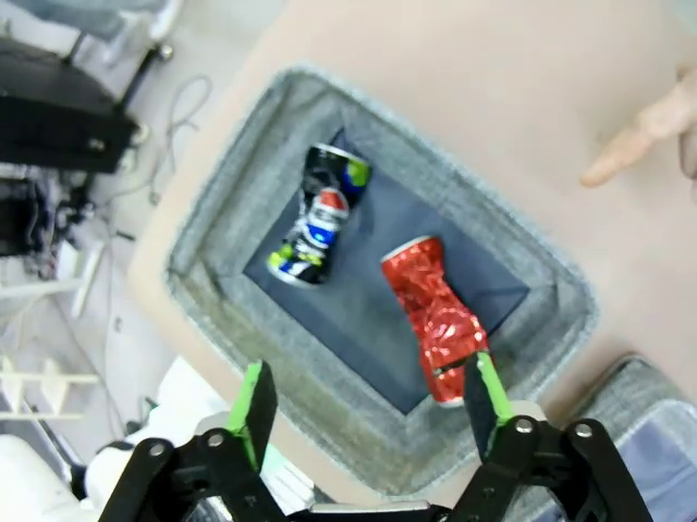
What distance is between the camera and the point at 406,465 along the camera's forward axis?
320mm

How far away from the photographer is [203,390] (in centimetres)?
57.4

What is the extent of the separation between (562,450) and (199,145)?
41.3 centimetres

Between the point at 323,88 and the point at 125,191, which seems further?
the point at 125,191

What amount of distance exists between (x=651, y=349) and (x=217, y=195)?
1.302ft

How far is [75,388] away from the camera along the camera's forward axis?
1855 millimetres

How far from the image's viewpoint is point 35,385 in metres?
1.90

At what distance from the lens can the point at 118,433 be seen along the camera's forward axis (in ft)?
5.75

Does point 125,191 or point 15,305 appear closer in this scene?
point 125,191

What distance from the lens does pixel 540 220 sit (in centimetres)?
29.5

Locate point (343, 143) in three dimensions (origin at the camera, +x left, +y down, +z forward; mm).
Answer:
(1, -112, 332)

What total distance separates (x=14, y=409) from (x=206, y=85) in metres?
1.87

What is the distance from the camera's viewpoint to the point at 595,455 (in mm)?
80

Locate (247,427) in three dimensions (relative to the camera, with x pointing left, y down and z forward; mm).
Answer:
(28, 44, 106)

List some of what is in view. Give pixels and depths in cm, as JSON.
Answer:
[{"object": "black-and-silver can", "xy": [316, 218], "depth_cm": 31.2}, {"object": "crushed red can", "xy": [436, 315], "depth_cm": 28.6}]

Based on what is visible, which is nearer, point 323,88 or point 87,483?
point 323,88

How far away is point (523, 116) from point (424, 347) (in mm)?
205

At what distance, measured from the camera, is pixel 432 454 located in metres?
0.30
